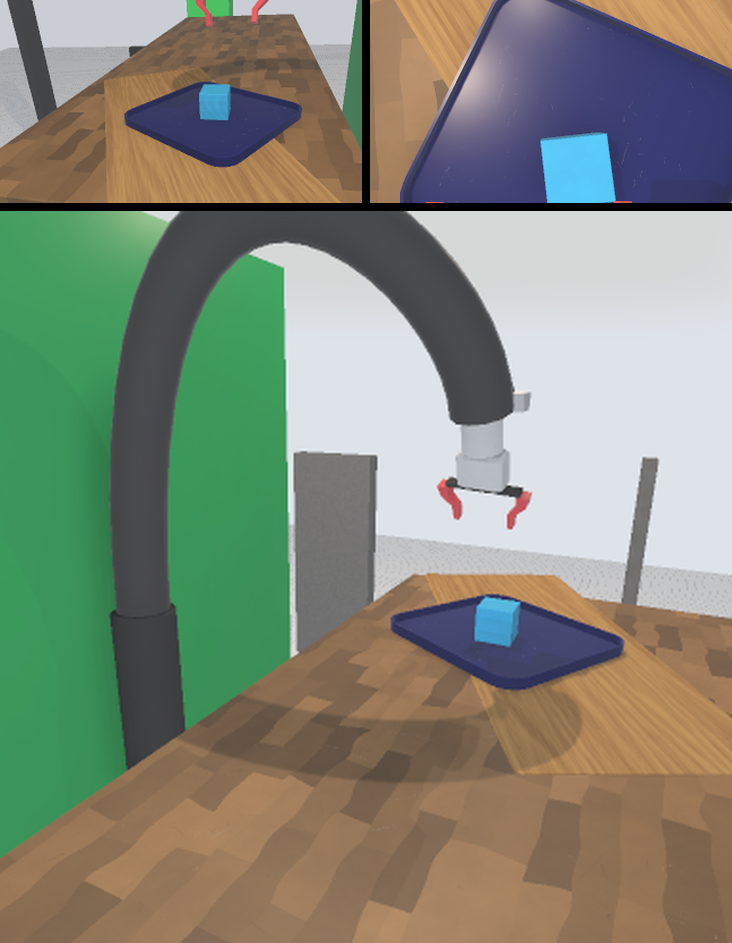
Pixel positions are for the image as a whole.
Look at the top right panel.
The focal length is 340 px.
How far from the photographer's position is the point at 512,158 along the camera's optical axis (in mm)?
295

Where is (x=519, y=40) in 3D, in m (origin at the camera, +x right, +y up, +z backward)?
(-0.028, 0.054, -0.303)

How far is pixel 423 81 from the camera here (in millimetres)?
303

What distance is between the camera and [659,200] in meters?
0.293

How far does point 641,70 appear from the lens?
301 millimetres

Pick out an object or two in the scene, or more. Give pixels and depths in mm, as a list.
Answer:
- tray (579, 87): 300 mm
- block (577, 170): 247 mm

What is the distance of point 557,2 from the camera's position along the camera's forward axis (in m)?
0.305

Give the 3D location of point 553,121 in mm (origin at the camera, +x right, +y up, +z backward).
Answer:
(2, -17, -298)

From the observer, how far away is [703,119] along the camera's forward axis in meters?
0.298

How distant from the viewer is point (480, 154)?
29.5 cm

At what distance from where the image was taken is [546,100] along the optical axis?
0.981ft

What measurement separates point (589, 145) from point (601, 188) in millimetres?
31
